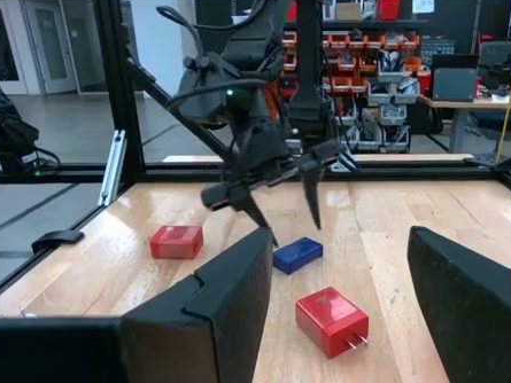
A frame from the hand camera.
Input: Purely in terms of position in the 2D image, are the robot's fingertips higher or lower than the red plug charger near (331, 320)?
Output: higher
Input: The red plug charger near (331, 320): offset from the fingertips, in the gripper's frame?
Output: right: 14 mm, down: 178 mm, forward: 168 mm
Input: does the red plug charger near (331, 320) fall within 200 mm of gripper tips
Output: no
